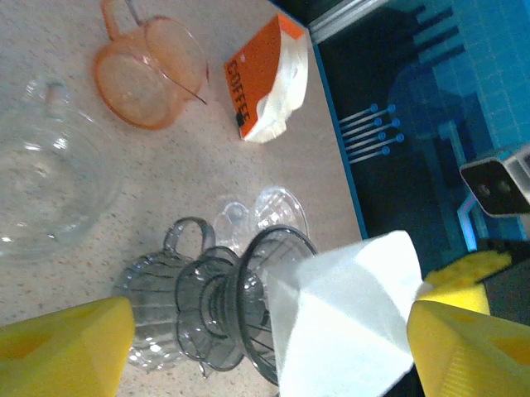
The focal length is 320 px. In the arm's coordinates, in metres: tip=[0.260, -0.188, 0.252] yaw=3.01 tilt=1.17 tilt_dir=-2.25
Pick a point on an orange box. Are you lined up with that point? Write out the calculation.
Orange box: at (252, 69)
Where the gripper would land, going straight down: (13, 331)
Offset right in the image ≈ 0.172 m
Offset up in the image ≈ 0.353 m
Image right, in the arm's axes = (cos(yaw), sin(yaw)) = (cos(3.01), sin(3.01)) = (-0.991, 0.131)
Image up, in the arm's axes = (-sin(yaw), cos(yaw)) = (-0.131, -0.991)
Move = offset right × image right + offset up × image up = 0.172 × (-0.991, 0.131) + 0.353 × (-0.131, -0.991) = (-0.217, -0.327) m
Target = tip + move = (0.260, -0.188) + (-0.217, -0.327) = (0.043, -0.515) m
Length of the move = √((-0.217)² + (-0.327)²) = 0.392 m
Lined up (within 0.02 m)? 0.392 ≥ 0.02, so no
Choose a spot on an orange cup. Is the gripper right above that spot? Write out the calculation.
Orange cup: at (150, 74)
Where the gripper would land, going straight down: (13, 331)
Offset right in the image ≈ 0.056 m
Offset up in the image ≈ 0.293 m
Image right, in the arm's axes = (cos(yaw), sin(yaw)) = (cos(3.01), sin(3.01)) = (-0.991, 0.131)
Image up, in the arm's axes = (-sin(yaw), cos(yaw)) = (-0.131, -0.991)
Move = offset right × image right + offset up × image up = 0.056 × (-0.991, 0.131) + 0.293 × (-0.131, -0.991) = (-0.094, -0.283) m
Target = tip + move = (0.260, -0.188) + (-0.094, -0.283) = (0.166, -0.471) m
Length of the move = √((-0.094)² + (-0.283)²) = 0.298 m
Lined up (within 0.02 m)? 0.298 ≥ 0.02, so no
